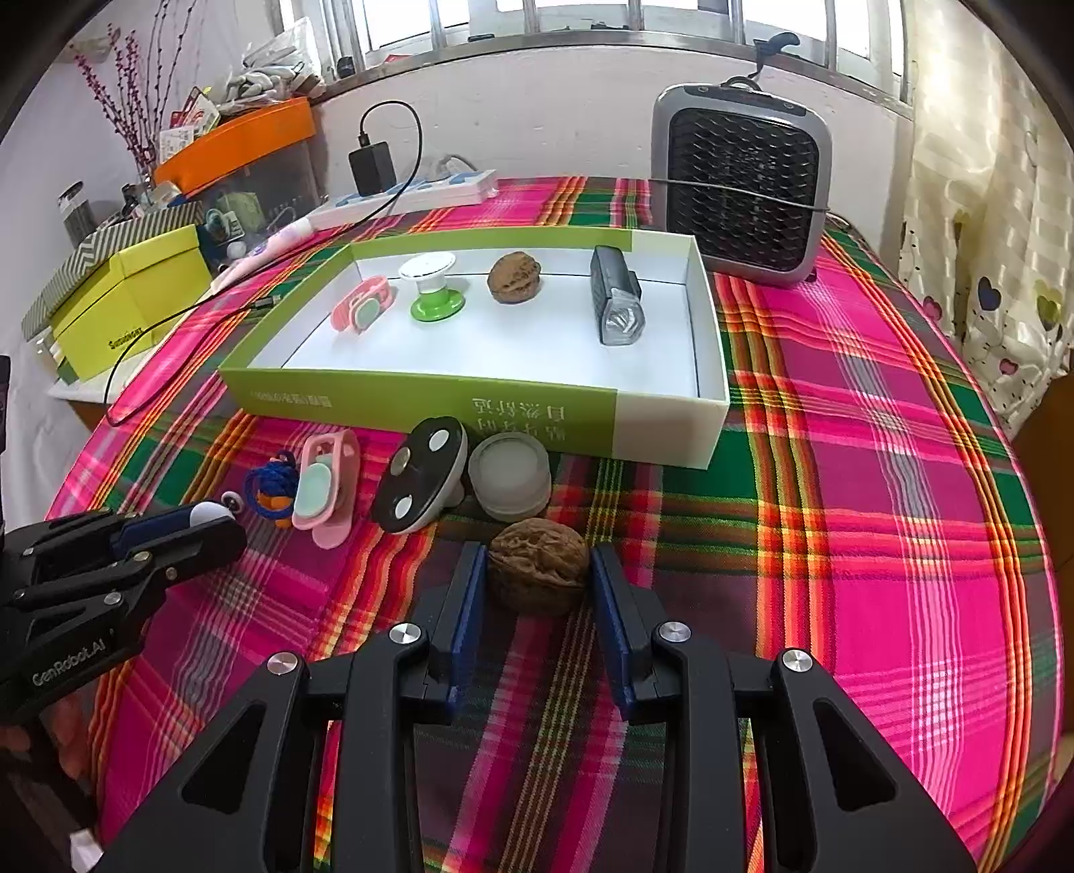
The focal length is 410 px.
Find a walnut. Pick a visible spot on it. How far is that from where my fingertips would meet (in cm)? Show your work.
Where the fingertips would meet: at (537, 564), depth ≈ 12.9 cm
Walnut: at (538, 562), depth ≈ 10.9 cm
Ahead = object depth - fingertip depth = 10.9 - 12.9 = -2.0 cm
Right of the fingertips ≈ 0.0 cm
Down from the fingertips ≈ -0.6 cm
Distance = √(ahead² + right² + down²) = √((-2.0)² + 0.0² + (-0.6)²) = 2.1 cm
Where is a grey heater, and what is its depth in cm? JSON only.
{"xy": [740, 158], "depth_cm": 17.4}
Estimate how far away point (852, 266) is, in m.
0.268
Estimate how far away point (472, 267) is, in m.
0.256
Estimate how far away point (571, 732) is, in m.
0.096
